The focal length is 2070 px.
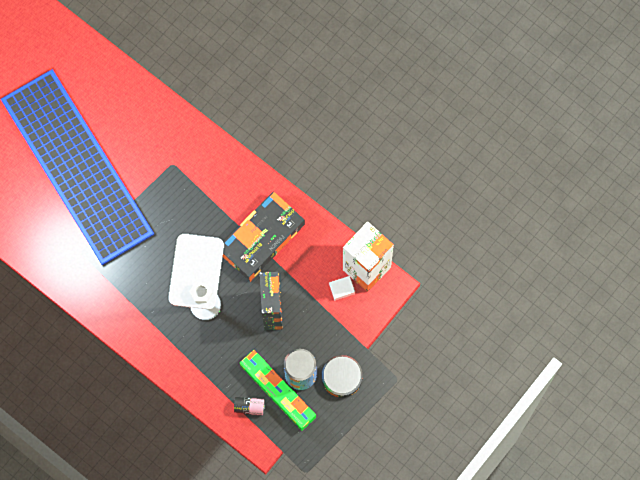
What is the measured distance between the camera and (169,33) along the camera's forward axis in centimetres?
547.2

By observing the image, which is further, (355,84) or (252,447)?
(355,84)

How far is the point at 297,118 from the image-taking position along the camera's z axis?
17.758 feet

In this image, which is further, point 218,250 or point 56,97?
point 56,97

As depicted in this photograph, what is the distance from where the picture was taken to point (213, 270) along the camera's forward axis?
407.0cm

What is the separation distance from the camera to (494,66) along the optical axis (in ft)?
17.861

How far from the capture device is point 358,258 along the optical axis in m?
4.195

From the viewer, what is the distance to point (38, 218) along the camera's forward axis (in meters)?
4.430

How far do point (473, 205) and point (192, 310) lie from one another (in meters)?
1.211

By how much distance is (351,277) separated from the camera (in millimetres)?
4392

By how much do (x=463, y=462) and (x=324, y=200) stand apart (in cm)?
76.6

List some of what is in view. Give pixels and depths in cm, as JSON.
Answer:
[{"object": "can", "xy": [300, 369], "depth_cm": 422.2}, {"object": "box", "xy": [270, 300], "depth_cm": 420.3}]

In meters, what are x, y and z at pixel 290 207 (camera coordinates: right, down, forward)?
(-0.063, -0.069, 4.384)

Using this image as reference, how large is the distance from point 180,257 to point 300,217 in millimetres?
391

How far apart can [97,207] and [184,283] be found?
0.438 meters

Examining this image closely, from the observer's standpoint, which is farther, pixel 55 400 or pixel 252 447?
pixel 55 400

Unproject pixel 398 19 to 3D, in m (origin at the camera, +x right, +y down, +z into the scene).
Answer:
(0.208, -0.584, 5.477)

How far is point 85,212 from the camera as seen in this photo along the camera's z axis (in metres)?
4.414
